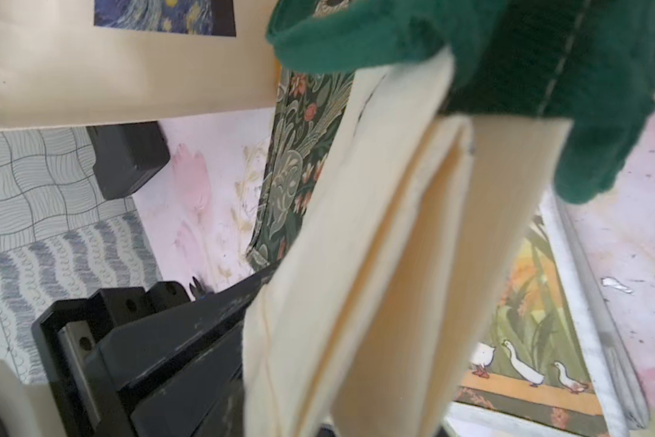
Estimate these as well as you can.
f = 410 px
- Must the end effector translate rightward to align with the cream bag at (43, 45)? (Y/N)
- N
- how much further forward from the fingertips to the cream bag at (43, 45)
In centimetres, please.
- 20.4 cm
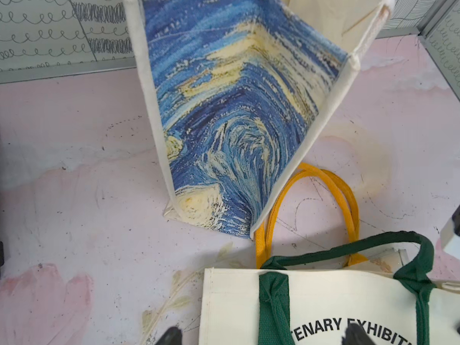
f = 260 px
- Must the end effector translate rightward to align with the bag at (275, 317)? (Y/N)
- Y
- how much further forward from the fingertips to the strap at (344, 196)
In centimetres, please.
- 33.5 cm
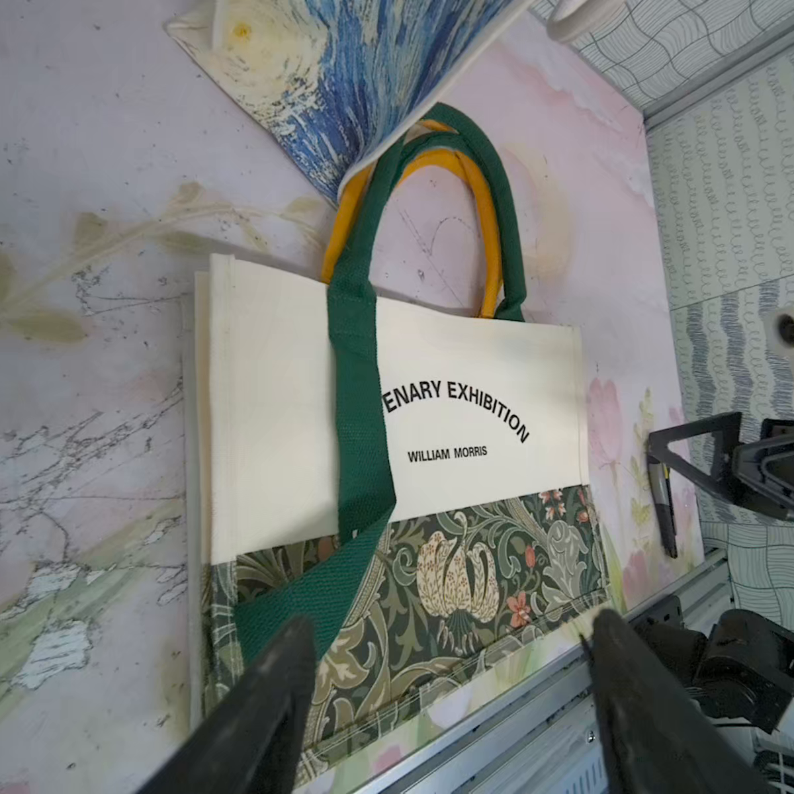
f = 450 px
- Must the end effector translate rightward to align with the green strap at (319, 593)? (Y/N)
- N
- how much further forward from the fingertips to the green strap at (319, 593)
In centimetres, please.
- 9.6 cm
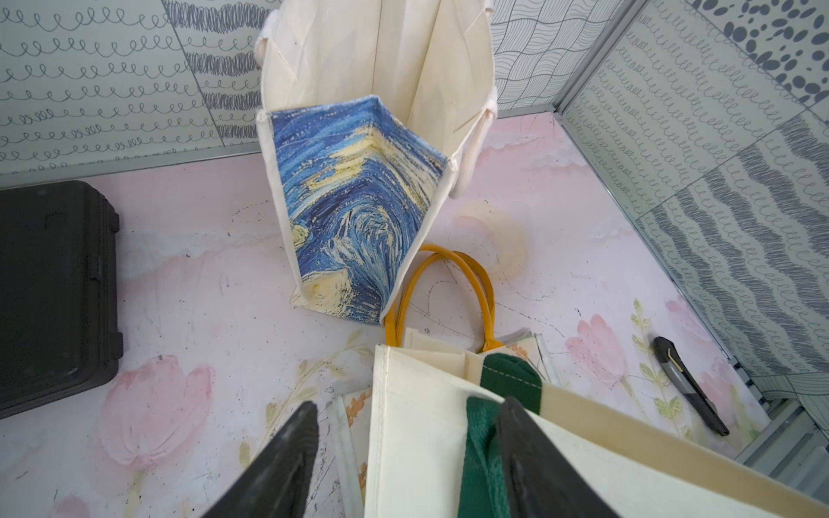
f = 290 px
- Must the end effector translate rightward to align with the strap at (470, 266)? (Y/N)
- Y
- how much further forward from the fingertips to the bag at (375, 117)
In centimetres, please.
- 15.8 cm
